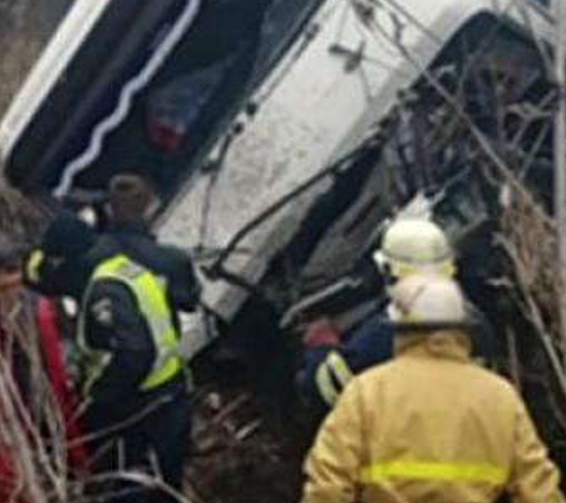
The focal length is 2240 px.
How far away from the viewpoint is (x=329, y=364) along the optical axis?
5404mm

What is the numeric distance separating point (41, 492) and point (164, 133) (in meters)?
4.24

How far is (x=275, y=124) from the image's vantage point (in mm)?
7300

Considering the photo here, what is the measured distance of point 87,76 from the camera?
7607 millimetres

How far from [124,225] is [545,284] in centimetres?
239

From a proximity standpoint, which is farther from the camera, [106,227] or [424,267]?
[106,227]

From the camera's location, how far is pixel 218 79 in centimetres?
765

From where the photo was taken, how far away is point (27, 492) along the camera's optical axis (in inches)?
135

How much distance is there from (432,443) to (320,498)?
264 mm

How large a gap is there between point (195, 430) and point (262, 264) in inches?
37.2

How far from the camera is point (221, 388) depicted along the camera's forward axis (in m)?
8.13

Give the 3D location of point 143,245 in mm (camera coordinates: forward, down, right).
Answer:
(6207, -16, -386)

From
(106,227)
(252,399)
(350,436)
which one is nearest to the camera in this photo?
(350,436)

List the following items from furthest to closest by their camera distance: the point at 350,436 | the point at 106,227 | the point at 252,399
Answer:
the point at 252,399, the point at 106,227, the point at 350,436

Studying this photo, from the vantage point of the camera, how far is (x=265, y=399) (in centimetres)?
787

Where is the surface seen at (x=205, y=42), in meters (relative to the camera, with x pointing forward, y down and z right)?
(7.70, -0.71, -0.27)

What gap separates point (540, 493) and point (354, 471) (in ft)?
1.32

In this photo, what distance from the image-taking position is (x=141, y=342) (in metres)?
5.98

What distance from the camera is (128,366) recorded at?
5.98m

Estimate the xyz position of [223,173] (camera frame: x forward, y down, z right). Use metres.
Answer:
(7.41, -0.26, -0.20)

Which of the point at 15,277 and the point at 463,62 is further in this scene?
the point at 463,62

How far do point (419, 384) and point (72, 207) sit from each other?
3.23m
